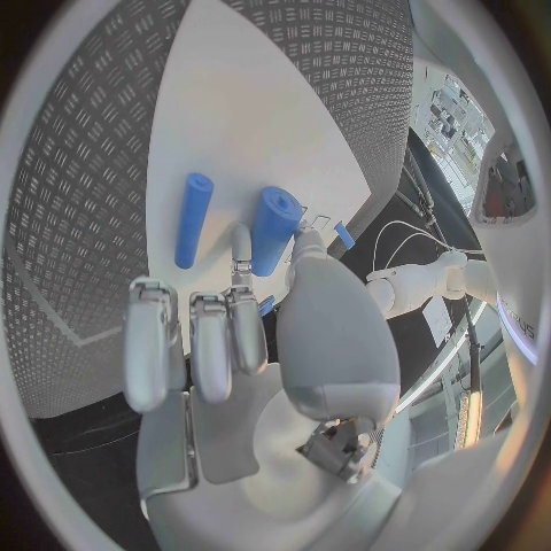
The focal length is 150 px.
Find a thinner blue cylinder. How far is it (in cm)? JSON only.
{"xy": [192, 217], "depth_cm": 7.2}
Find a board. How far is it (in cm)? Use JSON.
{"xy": [229, 105], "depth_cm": 5.4}
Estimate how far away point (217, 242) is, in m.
0.121
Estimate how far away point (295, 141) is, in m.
0.092
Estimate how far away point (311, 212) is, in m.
0.149
